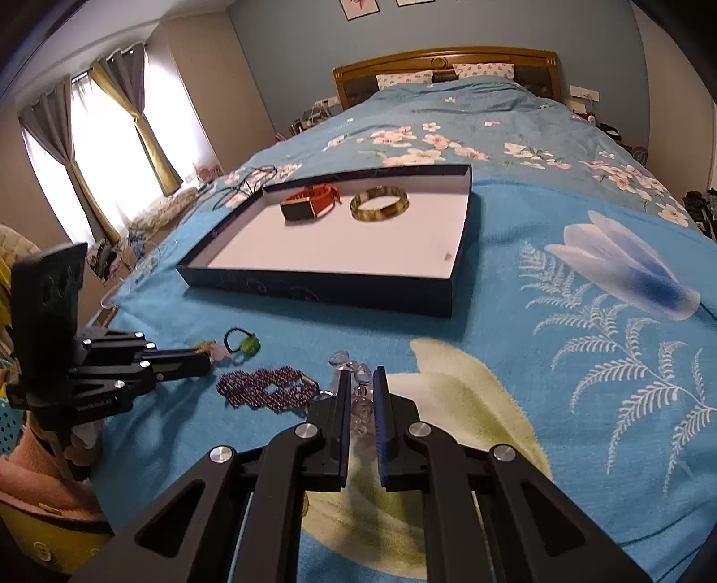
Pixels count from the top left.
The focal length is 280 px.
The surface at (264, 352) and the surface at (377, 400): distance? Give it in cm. 11.3
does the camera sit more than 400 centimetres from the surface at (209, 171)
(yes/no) No.
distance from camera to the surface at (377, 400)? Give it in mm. 97
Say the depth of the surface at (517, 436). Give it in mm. 103
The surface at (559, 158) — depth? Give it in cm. 50.2
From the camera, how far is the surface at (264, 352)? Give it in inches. 7.2
